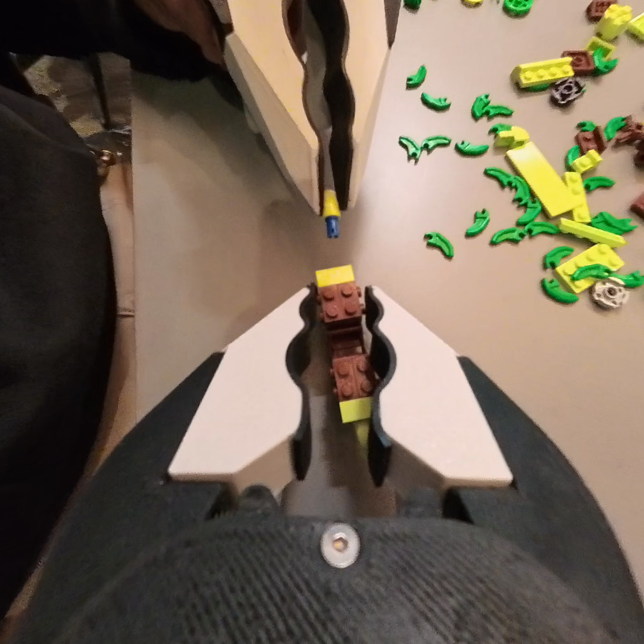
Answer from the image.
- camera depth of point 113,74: 42.8 inches.
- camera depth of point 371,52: 4.9 inches.
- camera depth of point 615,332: 6.1 inches.
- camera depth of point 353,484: 5.8 inches.
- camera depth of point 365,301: 5.0 inches.
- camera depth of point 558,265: 6.5 inches.
